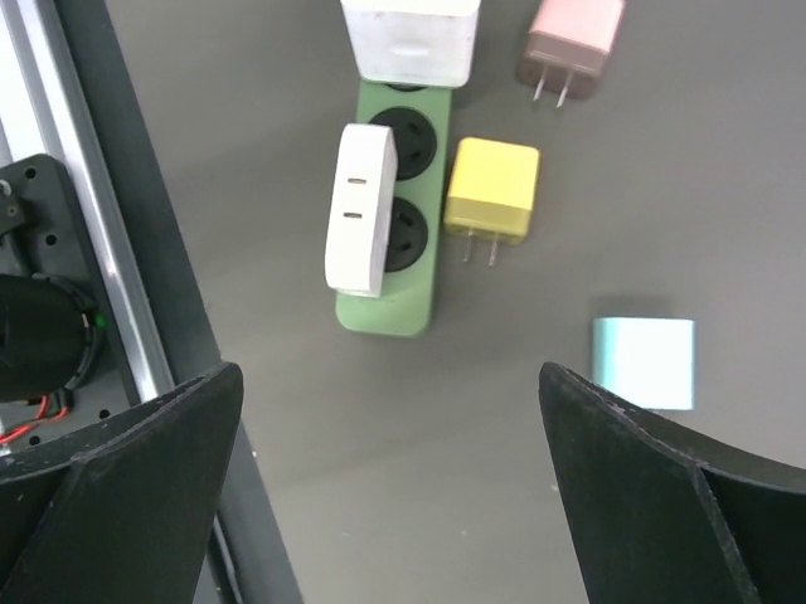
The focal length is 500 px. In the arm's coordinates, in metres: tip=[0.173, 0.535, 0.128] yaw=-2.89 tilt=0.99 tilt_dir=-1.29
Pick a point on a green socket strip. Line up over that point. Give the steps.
Green socket strip: pixel (388, 312)
Spot straight below the gripper: (403, 368)
Error right in the picture ≈ -0.006 m
Error up in the picture ≈ 0.026 m
Picture right, in the arm's axes = (cos(yaw), sin(yaw)) = (cos(-2.89), sin(-2.89)) = (-0.969, -0.249)
Picture up, in the arm's axes = (-sin(yaw), cos(yaw)) = (0.249, -0.969)
Move = error right * picture right + error up * picture up = -0.006 * (-0.969, -0.249) + 0.026 * (0.249, -0.969) = (0.012, -0.024) m
Goal = tip + move = (0.173, 0.535) + (0.012, -0.024) = (0.185, 0.511) m
Length of the move = sqrt(0.012^2 + (-0.024)^2) = 0.027 m
Lined up before the move (within 0.02 m)? 0.027 >= 0.02, so no
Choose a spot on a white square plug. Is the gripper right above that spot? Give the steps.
White square plug: pixel (412, 32)
Spot straight below the gripper: (403, 368)
Error right in the picture ≈ 0.006 m
Error up in the picture ≈ 0.134 m
Picture right, in the arm's axes = (cos(yaw), sin(yaw)) = (cos(-2.89), sin(-2.89)) = (-0.969, -0.249)
Picture up, in the arm's axes = (-sin(yaw), cos(yaw)) = (0.249, -0.969)
Move = error right * picture right + error up * picture up = 0.006 * (-0.969, -0.249) + 0.134 * (0.249, -0.969) = (0.028, -0.131) m
Goal = tip + move = (0.173, 0.535) + (0.028, -0.131) = (0.201, 0.404) m
Length of the move = sqrt(0.028^2 + (-0.131)^2) = 0.134 m
Lined up (within 0.02 m)? 0.134 >= 0.02, so no
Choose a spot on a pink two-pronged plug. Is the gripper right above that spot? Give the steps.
Pink two-pronged plug: pixel (573, 38)
Spot straight below the gripper: (403, 368)
Error right in the picture ≈ 0.085 m
Error up in the picture ≈ 0.162 m
Picture right, in the arm's axes = (cos(yaw), sin(yaw)) = (cos(-2.89), sin(-2.89)) = (-0.969, -0.249)
Picture up, in the arm's axes = (-sin(yaw), cos(yaw)) = (0.249, -0.969)
Move = error right * picture right + error up * picture up = 0.085 * (-0.969, -0.249) + 0.162 * (0.249, -0.969) = (-0.042, -0.178) m
Goal = tip + move = (0.173, 0.535) + (-0.042, -0.178) = (0.131, 0.357) m
Length of the move = sqrt((-0.042)^2 + (-0.178)^2) = 0.183 m
Lined up (within 0.02 m)? 0.183 >= 0.02, so no
